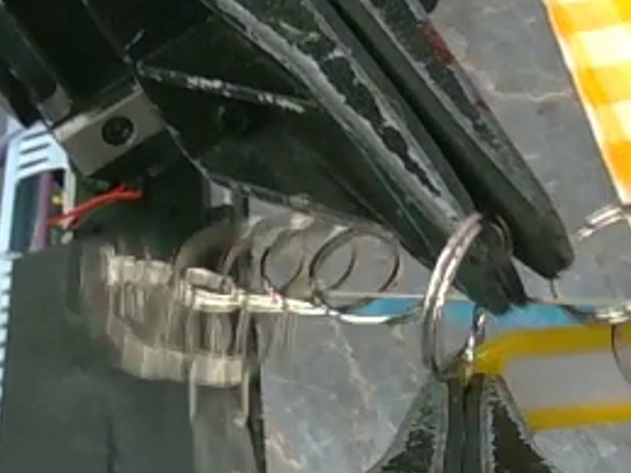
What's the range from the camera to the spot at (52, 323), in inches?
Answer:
The spot at (52, 323) sits about 19.1 in away.
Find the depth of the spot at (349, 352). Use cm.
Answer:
That's 42.5 cm.
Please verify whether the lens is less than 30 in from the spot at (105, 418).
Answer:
Yes.
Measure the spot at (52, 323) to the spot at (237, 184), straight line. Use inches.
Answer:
Estimated: 13.0 in.
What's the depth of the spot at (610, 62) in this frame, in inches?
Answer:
Looks like 18.4 in.
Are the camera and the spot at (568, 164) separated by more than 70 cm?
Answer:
No.
